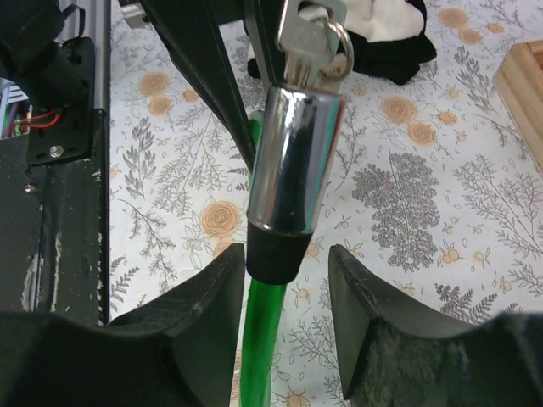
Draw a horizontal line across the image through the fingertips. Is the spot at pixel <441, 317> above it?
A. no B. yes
A
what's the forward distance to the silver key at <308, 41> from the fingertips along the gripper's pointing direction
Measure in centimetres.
1.1 centimetres.
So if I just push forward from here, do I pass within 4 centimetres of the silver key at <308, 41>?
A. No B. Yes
A
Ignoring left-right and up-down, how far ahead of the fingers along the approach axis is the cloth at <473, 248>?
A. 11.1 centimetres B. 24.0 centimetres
A
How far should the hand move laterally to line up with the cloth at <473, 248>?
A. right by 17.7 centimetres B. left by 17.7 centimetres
A
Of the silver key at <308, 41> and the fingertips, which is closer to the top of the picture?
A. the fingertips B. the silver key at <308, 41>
B
